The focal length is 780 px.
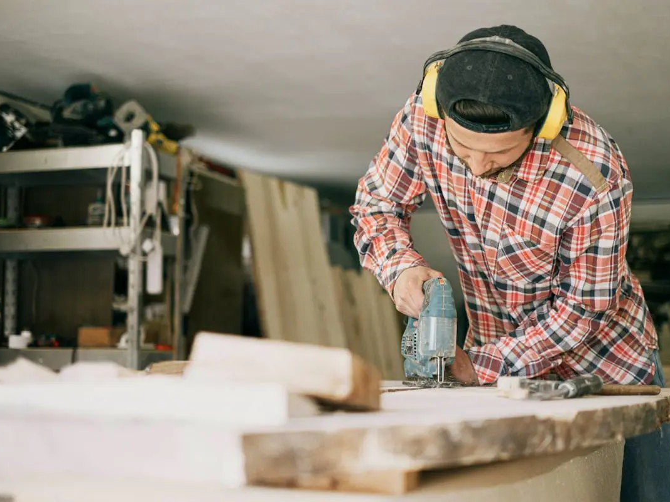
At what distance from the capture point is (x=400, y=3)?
10.6ft

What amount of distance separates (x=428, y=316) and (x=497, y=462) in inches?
26.6

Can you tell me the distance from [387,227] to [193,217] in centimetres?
338

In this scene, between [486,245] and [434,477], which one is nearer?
[434,477]

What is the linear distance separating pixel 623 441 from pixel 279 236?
4.55m

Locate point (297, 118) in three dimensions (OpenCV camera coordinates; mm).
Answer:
(-253, -893, 5213)

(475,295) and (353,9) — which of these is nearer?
(475,295)

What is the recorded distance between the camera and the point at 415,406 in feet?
3.69

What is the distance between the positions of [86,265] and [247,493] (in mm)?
4038

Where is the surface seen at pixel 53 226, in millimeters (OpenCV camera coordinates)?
(-1489, -128, 4085)

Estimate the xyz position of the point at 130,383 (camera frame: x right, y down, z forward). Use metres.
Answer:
(-0.22, 0.14, 0.83)

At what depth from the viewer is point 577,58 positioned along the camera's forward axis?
12.8 ft

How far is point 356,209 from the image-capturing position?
221 centimetres

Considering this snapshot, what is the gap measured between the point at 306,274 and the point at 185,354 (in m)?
1.55

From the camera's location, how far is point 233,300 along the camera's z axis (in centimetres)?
601

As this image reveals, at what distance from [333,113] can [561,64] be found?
1628 mm

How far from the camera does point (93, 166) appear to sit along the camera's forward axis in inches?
154

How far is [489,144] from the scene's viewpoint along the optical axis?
1.62 m

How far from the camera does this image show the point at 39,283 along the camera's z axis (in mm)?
4622

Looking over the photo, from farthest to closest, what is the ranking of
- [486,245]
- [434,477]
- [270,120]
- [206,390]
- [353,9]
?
[270,120] > [353,9] > [486,245] > [434,477] > [206,390]

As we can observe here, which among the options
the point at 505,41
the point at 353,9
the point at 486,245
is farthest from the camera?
the point at 353,9

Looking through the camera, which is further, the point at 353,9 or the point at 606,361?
the point at 353,9

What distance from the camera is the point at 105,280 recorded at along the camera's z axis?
454 centimetres
